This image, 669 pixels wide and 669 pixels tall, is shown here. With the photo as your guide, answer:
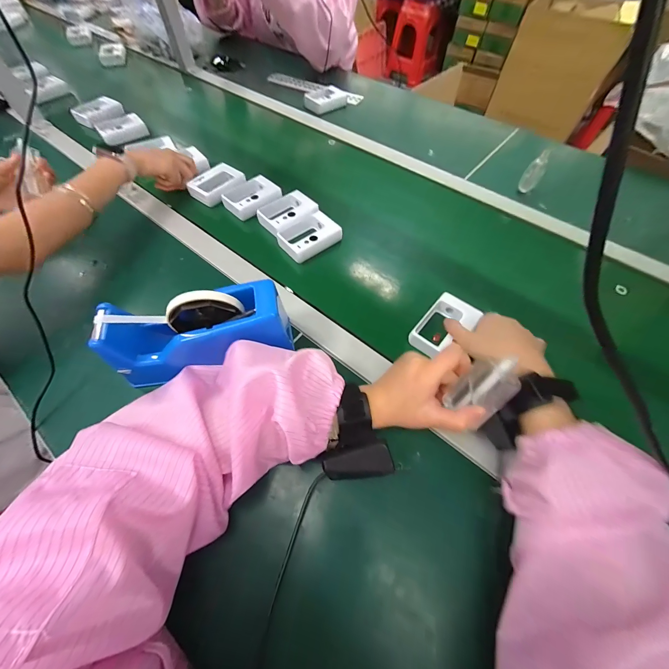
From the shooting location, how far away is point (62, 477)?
0.213 m

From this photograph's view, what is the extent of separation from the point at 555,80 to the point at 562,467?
224.8 cm

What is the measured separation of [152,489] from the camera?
21.9 centimetres

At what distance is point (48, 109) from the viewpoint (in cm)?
77.9

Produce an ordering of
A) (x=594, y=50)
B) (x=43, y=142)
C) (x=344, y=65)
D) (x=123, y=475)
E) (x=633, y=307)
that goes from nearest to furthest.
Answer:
(x=123, y=475) < (x=633, y=307) < (x=43, y=142) < (x=344, y=65) < (x=594, y=50)

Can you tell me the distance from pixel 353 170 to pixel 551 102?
1.411 meters

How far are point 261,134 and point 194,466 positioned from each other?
1.273 metres

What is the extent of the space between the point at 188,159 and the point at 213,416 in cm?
53.9

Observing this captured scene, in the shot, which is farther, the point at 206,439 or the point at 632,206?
the point at 632,206

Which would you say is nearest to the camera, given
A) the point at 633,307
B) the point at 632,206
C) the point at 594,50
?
the point at 633,307

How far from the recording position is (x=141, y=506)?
207 mm

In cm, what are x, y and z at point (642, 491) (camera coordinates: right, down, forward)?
(23.5, 12.0, 22.2)

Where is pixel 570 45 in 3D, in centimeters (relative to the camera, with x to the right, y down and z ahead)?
(120.1, -146.9, 147.7)

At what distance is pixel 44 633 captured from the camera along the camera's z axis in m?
0.146

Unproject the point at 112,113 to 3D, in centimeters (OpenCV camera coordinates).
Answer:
(-55.4, -55.2, 72.5)

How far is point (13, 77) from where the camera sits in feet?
2.346

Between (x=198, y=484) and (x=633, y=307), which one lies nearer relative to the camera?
(x=198, y=484)

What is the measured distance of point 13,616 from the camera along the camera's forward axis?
14.6cm

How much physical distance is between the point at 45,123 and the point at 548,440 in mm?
1175

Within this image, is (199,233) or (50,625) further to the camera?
(199,233)

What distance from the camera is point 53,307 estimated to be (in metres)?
0.405

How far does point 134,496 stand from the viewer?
0.676 feet

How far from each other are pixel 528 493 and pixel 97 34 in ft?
6.087
